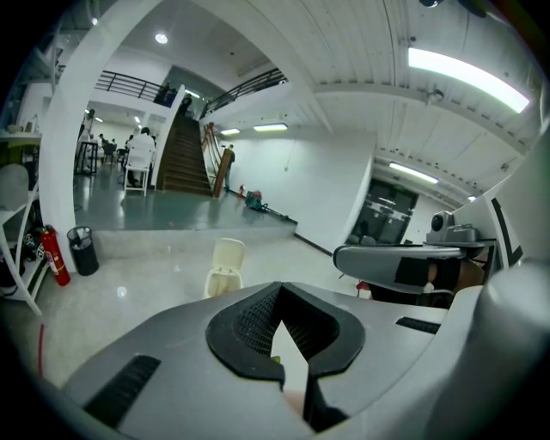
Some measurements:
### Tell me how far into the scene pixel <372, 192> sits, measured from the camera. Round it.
Somewhere near 165 in.

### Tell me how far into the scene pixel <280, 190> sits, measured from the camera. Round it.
Somewhere near 137 in.

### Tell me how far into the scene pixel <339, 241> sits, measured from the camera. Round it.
Somewhere near 108 in.

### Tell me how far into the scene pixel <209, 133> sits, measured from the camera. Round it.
Somewhere near 153 in.

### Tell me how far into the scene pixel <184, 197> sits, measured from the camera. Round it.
Somewhere near 89 in.

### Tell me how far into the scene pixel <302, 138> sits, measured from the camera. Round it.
Somewhere near 122 in.

